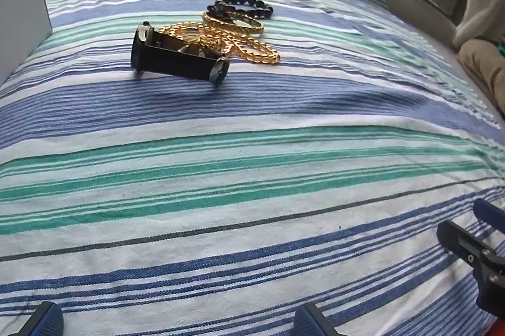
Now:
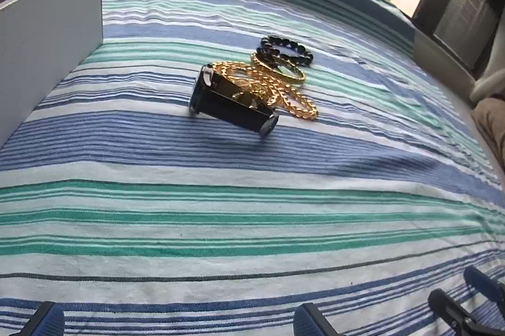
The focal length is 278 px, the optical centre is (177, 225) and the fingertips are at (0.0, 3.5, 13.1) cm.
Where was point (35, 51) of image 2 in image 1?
out of view
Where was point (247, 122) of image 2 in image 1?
[196, 72]
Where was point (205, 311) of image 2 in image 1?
[154, 276]
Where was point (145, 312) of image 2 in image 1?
[87, 283]
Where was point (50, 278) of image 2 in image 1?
out of view
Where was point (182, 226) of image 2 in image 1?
[124, 185]
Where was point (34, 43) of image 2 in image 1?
out of view
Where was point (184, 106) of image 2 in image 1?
[129, 71]
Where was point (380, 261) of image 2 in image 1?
[374, 200]
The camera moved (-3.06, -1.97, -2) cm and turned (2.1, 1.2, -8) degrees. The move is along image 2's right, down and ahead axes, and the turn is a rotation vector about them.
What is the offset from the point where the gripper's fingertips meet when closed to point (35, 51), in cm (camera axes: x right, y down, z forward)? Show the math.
Match in image 1: out of view, so can't triangulate
Estimated depth ≈ 16.8 cm
Right of the camera ≈ -11.3 cm
Down from the camera ≈ -13.9 cm
From the fingertips = (right, down, depth) - fingertips = (-11.3, -13.9, 16.8) - (0.0, 3.5, 13.1) = (-11.3, -17.4, 3.7) cm
Between the fingers? no
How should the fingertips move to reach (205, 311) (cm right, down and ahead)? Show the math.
Match in image 1: (154, 276)
Lens distortion: small
With the camera's turn undone = (154, 276) rotated by (-2.1, -1.2, 8) degrees = (140, 283)
Disparity in x = 140 - 205 = -65 px
Pixels from centre = 140 - 177 = -37 px
Depth = (focal length × move right - pixels from centre × move ahead) / disparity = (278 × (-3.06) - (-37) × (-2)) / (-65) = (-850.68 - 74) / (-65) = -924.68 / (-65) = 14.2 cm
Right of the camera ≈ 1.5 cm
Down from the camera ≈ 4.6 cm
From the fingertips = (right, down, depth) - fingertips = (1.5, 4.6, 14.2) - (0.0, 3.5, 13.1) = (1.5, 1.1, 1.1) cm
Between the fingers? maybe
